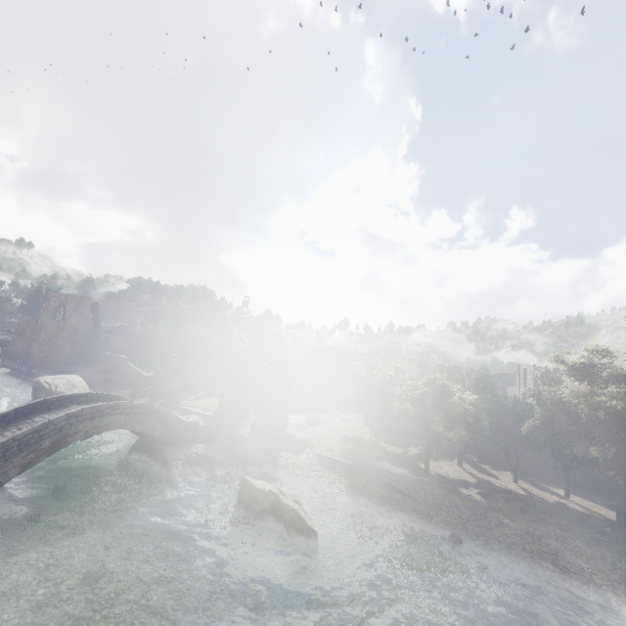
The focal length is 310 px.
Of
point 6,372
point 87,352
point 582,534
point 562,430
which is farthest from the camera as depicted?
point 87,352

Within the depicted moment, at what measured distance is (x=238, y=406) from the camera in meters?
33.6

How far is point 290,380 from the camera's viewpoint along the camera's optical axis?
3209cm

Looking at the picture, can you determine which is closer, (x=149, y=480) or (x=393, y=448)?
(x=149, y=480)

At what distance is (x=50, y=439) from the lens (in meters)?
15.9

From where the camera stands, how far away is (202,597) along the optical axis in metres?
12.1

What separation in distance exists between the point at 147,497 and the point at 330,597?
12.0 metres

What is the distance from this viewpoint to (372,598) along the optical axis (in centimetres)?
1380

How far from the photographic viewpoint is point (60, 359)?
46281 mm

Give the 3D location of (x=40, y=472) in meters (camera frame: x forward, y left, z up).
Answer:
(19.41, 16.89, -9.92)

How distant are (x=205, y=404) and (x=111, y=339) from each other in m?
26.6

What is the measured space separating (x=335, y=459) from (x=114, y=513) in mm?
15262

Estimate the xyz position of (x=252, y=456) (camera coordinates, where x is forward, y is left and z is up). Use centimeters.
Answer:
(2388, 459, -1093)

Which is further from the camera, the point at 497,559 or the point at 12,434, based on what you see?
the point at 497,559

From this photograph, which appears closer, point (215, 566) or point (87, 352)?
point (215, 566)

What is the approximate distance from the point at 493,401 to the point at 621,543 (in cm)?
1246

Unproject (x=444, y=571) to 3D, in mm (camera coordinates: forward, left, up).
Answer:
(15938, -6699, -13173)

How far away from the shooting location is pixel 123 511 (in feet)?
55.1

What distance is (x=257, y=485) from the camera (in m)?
17.5

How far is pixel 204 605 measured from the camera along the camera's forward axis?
38.7ft

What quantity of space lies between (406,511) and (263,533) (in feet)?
31.9

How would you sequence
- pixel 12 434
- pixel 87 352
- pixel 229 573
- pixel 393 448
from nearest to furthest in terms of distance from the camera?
pixel 229 573, pixel 12 434, pixel 393 448, pixel 87 352

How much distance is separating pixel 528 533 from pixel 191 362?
38.3m
